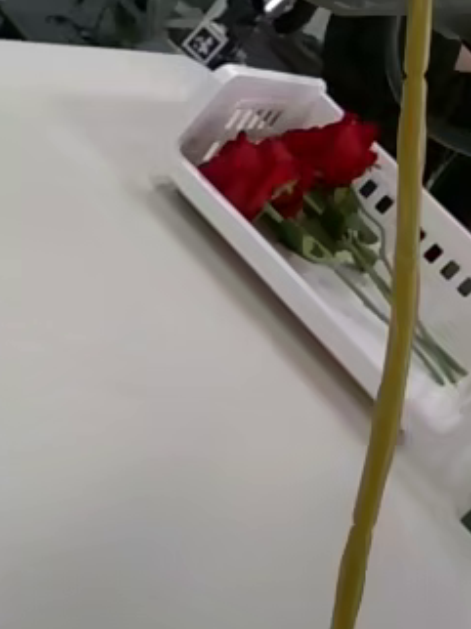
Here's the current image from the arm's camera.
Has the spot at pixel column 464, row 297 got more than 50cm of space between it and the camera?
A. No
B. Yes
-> B
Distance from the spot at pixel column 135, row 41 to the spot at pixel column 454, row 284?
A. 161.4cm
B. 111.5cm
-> A
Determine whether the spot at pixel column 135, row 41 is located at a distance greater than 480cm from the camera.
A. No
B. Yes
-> A
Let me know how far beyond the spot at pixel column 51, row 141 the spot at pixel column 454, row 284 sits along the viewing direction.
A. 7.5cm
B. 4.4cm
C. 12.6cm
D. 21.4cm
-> D
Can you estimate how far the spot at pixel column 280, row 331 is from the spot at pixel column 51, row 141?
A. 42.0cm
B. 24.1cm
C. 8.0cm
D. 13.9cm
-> B
